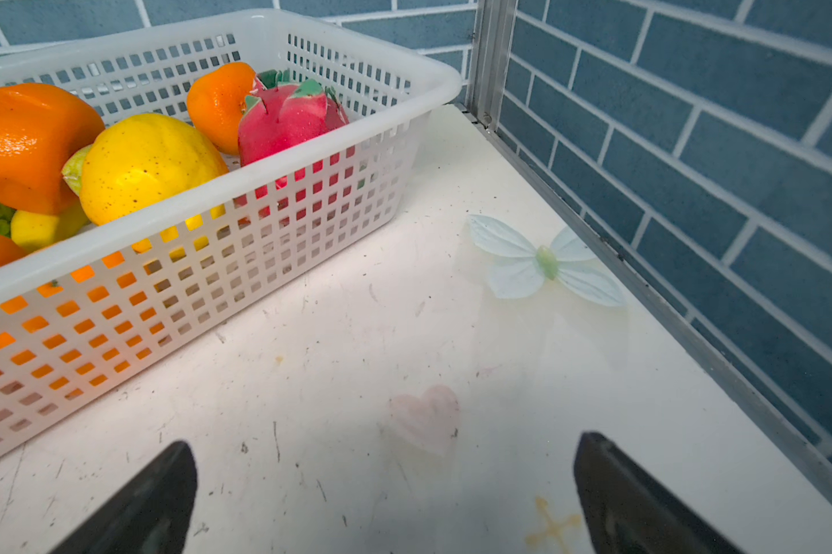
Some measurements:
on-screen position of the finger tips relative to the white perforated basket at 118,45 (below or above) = Below
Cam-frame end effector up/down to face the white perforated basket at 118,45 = Up
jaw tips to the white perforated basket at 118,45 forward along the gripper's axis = 0.278 metres
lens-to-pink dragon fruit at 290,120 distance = 0.242 metres
